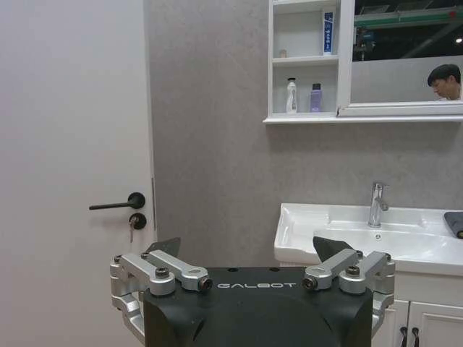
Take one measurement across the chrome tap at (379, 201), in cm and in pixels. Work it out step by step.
Physical span: about 18.3 cm
Opposite edges: (376, 227), (382, 183)
Span in pixels = sqrt((382 - 376)^2 + (227 - 183)^2) = 44 px
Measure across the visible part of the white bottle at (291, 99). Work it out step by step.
Physical span: about 13.5 cm
Opposite edges: (291, 78), (291, 113)
Span in pixels = 113 - 78 = 35 px
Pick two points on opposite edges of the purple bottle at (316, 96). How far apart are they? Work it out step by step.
Physical span: about 10.9 cm
Opposite edges: (316, 83), (316, 111)
Span in pixels = 111 - 83 = 28 px
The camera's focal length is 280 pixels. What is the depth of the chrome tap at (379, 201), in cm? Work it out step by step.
Distance = focal length * physical span / span in pixels = 280 * 18.3 / 44 = 116.5 cm
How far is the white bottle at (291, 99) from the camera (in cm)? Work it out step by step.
Distance = focal length * physical span / span in pixels = 280 * 13.5 / 35 = 108.0 cm
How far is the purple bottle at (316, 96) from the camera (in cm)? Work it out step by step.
Distance = focal length * physical span / span in pixels = 280 * 10.9 / 28 = 109.0 cm
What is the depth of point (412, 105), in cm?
103.0
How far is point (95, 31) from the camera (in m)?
0.76
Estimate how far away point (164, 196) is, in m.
1.41
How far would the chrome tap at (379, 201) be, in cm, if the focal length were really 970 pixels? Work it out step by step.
Distance = focal length * physical span / span in pixels = 970 * 18.3 / 44 = 403.4 cm
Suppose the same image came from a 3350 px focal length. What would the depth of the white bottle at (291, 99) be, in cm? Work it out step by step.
Distance = focal length * physical span / span in pixels = 3350 * 13.5 / 35 = 1292.1 cm
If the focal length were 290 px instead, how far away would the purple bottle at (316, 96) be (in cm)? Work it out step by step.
Distance = focal length * physical span / span in pixels = 290 * 10.9 / 28 = 112.9 cm
